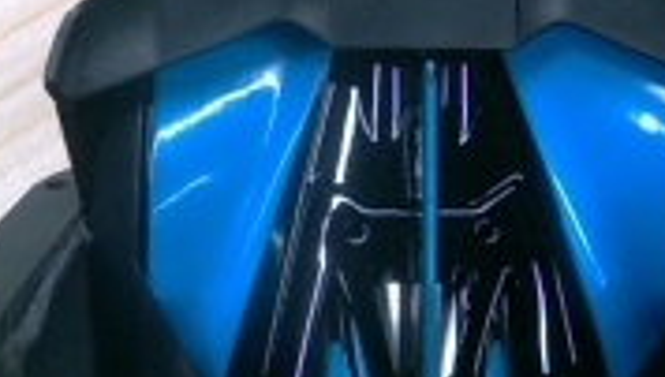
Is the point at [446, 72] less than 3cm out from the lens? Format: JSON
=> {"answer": false}
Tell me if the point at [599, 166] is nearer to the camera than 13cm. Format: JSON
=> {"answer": true}
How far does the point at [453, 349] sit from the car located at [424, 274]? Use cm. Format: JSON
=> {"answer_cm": 0.7}
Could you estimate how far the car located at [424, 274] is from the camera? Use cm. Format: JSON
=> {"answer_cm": 7.3}
